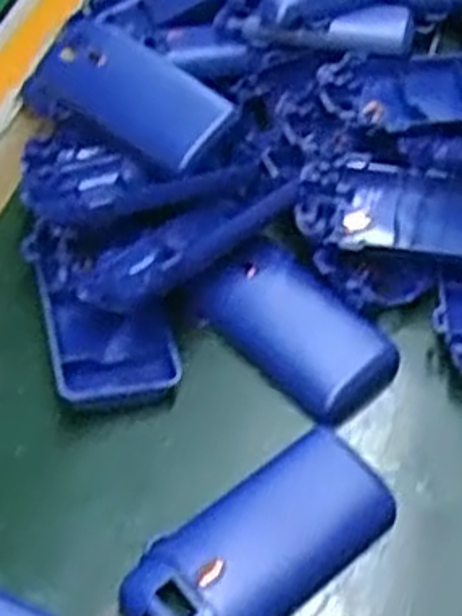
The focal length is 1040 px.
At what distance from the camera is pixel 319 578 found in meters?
0.351

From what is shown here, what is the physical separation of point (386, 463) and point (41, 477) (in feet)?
0.401

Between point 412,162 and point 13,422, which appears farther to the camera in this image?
point 412,162

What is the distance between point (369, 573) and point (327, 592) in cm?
1.5

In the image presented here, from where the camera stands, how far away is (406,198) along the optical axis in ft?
1.431

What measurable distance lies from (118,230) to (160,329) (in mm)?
51

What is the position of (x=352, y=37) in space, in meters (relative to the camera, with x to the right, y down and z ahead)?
(0.056, -0.124, 0.468)

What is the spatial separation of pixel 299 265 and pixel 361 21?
0.124 meters

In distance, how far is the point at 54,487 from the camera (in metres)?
0.379

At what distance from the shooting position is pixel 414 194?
43.6 centimetres

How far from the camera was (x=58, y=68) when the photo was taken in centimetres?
46.2

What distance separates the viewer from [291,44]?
1.550 feet

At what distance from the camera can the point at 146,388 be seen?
390mm

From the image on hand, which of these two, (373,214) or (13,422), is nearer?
(13,422)

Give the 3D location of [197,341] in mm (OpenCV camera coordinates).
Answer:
(-13, 13, 418)

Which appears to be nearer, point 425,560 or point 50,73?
point 425,560

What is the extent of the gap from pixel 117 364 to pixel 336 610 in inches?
4.70

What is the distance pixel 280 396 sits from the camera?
40.4cm

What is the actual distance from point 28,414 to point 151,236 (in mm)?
87

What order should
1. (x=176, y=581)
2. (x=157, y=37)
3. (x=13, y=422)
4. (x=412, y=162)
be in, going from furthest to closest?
(x=157, y=37)
(x=412, y=162)
(x=13, y=422)
(x=176, y=581)

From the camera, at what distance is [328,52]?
1.550 feet

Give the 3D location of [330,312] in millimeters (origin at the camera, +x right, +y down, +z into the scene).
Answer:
(39, 2, 412)

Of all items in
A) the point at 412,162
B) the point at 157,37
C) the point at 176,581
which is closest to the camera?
the point at 176,581
